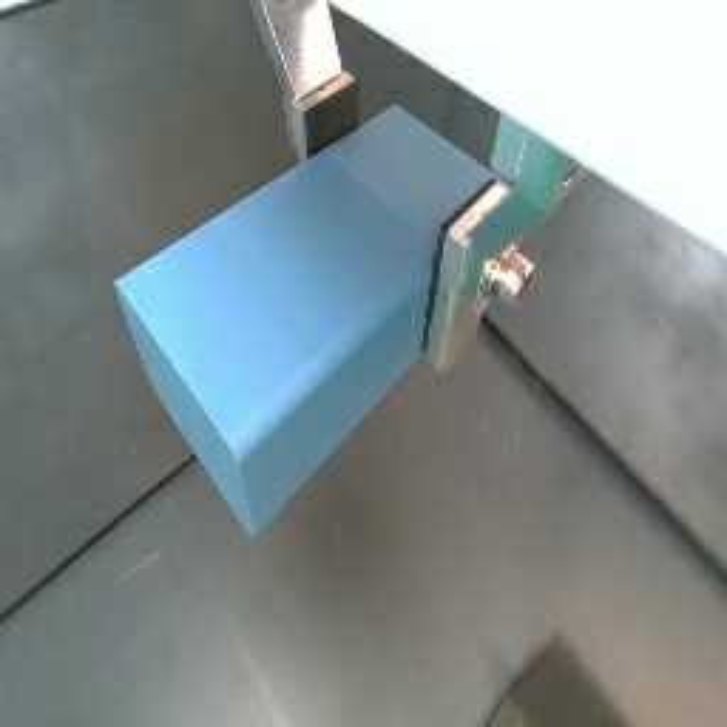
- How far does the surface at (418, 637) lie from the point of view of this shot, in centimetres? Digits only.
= 26.2
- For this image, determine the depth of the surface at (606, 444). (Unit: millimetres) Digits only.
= 323
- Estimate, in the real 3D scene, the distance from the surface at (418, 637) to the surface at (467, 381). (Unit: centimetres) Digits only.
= 14.5
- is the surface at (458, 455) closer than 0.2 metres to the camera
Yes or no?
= No.
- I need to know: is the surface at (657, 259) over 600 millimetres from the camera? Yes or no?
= No.
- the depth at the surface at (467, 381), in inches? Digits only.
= 13.4
